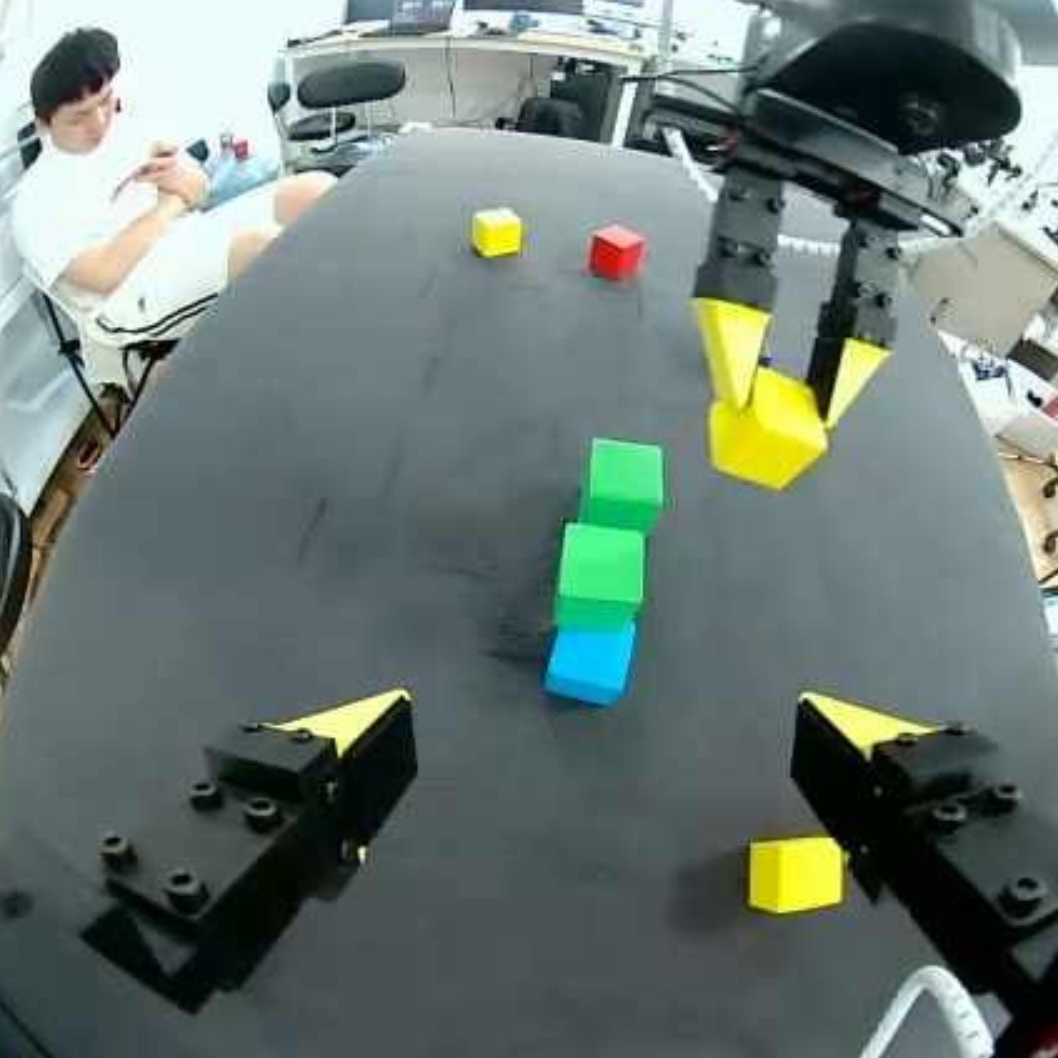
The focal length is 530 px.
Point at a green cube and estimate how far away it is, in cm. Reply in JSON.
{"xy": [604, 559], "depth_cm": 19.4}
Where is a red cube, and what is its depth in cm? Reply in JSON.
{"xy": [614, 258], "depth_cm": 38.5}
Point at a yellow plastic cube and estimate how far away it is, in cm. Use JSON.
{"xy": [769, 441], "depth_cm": 17.5}
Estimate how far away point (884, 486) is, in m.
0.325
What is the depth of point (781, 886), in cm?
15.9
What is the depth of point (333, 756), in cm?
6.9
